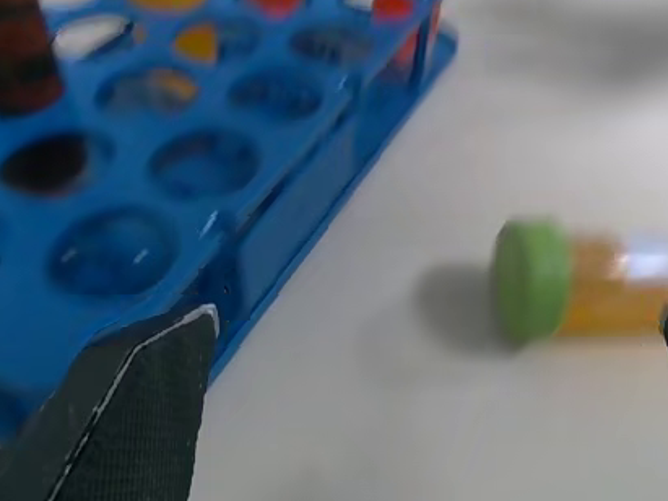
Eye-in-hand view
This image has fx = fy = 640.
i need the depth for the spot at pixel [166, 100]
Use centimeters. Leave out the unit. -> 21.0
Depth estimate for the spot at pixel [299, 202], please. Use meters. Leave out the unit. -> 0.199
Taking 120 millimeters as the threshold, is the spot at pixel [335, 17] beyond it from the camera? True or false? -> true
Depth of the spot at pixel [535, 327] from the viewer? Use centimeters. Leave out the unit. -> 18.1
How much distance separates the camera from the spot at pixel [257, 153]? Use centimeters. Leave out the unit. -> 18.0
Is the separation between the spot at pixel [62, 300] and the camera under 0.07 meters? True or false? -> false
